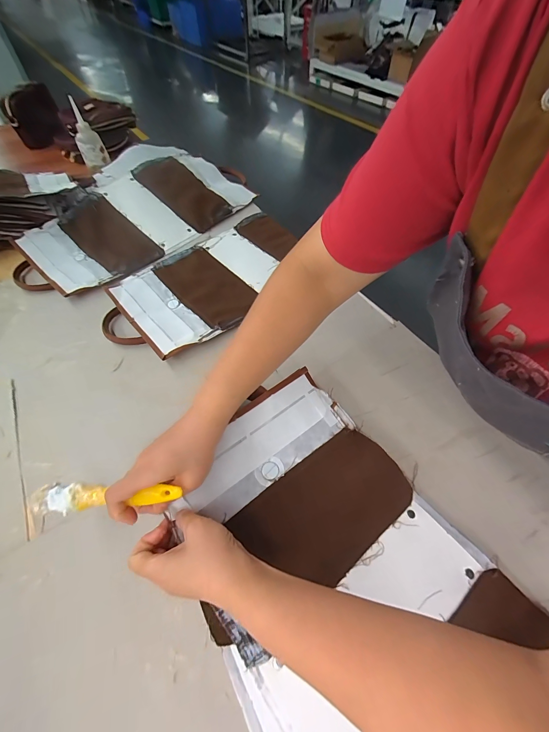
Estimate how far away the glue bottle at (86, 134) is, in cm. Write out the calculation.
Edge pixels: (67, 95), (101, 168)
True span across the view ~ 20.6 cm
Apparent span = sqrt((101 - 67)**2 + (168 - 95)**2) = 81 px
Focal length ~ 300 px
Distance = focal length * true span / apparent span = 300 * 20.6 / 81 = 76.3 cm
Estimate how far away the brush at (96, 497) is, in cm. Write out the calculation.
Edge pixels: (30, 501), (182, 493)
True span across the view ~ 14.6 cm
Apparent span = sqrt((182 - 30)**2 + (501 - 493)**2) = 152 px
Distance = focal length * true span / apparent span = 300 * 14.6 / 152 = 28.8 cm
